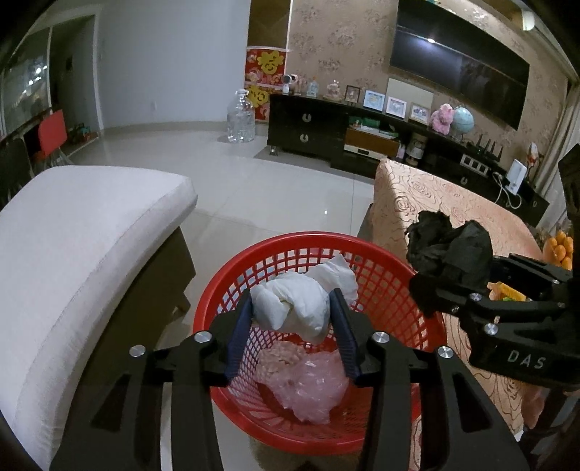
Hey, which is nearer the camera, the spot at pixel (416, 241) or the spot at pixel (222, 79)?
A. the spot at pixel (222, 79)
B. the spot at pixel (416, 241)
=> B.
Hey, which is nearer the camera, the spot at pixel (229, 148) or the spot at pixel (157, 109)?
A. the spot at pixel (157, 109)
B. the spot at pixel (229, 148)
=> B.
Hey, which is nearer the camera, the spot at pixel (182, 115) or the spot at pixel (250, 79)?
A. the spot at pixel (250, 79)
B. the spot at pixel (182, 115)
=> A.
For this image, determine the depth of the spot at pixel (219, 191).
A. 3.56 meters
B. 1.99 meters
C. 6.37 meters
D. 1.12 meters
=> D.
Estimate the true distance between the spot at pixel (416, 241) and the spot at pixel (182, 115).
A. 2.44 meters
B. 5.02 meters
=> A.
